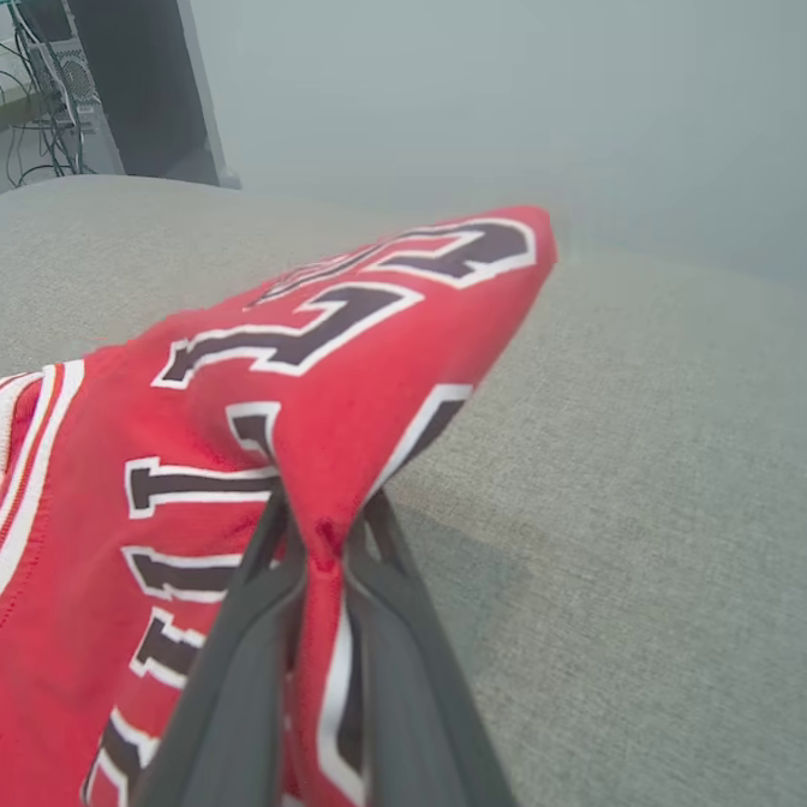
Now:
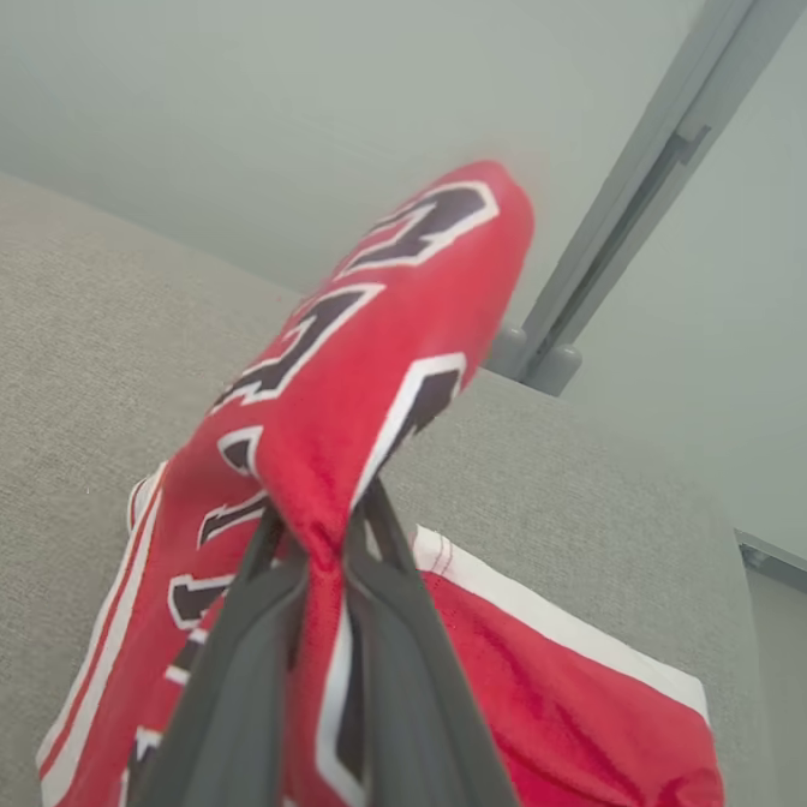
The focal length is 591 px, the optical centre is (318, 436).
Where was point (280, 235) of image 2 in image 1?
[673, 240]
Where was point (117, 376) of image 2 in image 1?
[659, 395]
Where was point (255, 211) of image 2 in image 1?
[638, 217]
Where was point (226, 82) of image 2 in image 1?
[607, 66]
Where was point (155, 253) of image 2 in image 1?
[607, 249]
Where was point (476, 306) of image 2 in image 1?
moved
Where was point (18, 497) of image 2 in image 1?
[606, 584]
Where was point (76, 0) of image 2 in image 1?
[421, 32]
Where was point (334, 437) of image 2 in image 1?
moved
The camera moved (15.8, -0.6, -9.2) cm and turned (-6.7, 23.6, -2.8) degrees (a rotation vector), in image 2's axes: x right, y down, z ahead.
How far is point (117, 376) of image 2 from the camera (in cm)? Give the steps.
Same point in image 1: (659, 395)
Lens distortion: small
With the camera's turn undone = (659, 395) rotated by (6.7, -23.6, 2.8) degrees = (389, 343)
Disparity in x = 389 - 117 = 272 px
Pixels from centre = 389 - 318 = 71 px
Depth = (focal length * move right - pixels from centre * move ahead) / disparity = (591 * 15.8 - 71 * (-9.2)) / 272 = (9337.8 - (-653.2)) / 272 = 9991 / 272 = 36.7 cm
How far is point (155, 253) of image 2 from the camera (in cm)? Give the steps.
Same point in image 1: (607, 249)
Lens distortion: small
With the camera's turn undone = (607, 249) rotated by (6.7, -23.6, 2.8) degrees = (359, 202)
Disparity in x = 359 - 155 = 204 px
Pixels from centre = 359 - 318 = 41 px
Depth = (focal length * move right - pixels from centre * move ahead) / disparity = (591 * 15.8 - 41 * (-9.2)) / 204 = (9337.8 - (-377.2)) / 204 = 9715 / 204 = 47.6 cm
